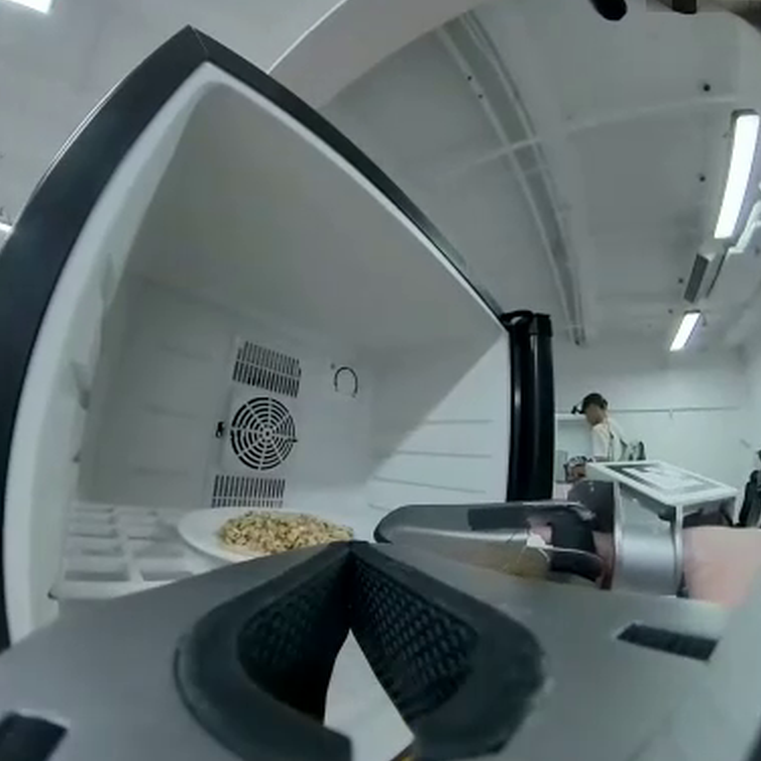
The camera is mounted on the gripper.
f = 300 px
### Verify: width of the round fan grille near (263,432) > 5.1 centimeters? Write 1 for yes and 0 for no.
1

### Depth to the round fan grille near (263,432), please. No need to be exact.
32 centimeters

